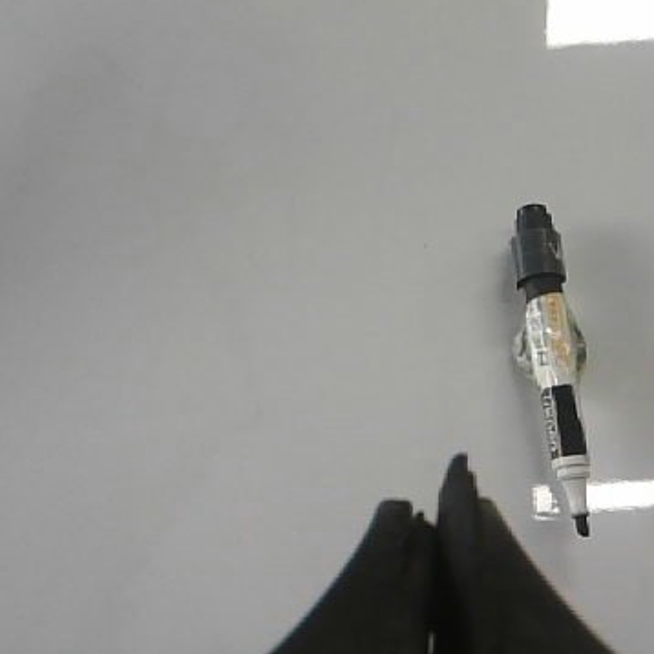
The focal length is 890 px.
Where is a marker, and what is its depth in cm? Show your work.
Location: (548, 366)
Edge pixels: (545, 206), (555, 477)
Apparent size = √((555 − 545)² + (477 − 206)²) = 271 px
Physical size ≈ 11.2 cm
Distance = focal length × physical size / apparent size = 890 × 11.2 / 271 = 36.8 cm
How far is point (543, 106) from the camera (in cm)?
41.2
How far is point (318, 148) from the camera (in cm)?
41.2
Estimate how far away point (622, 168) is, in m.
0.402
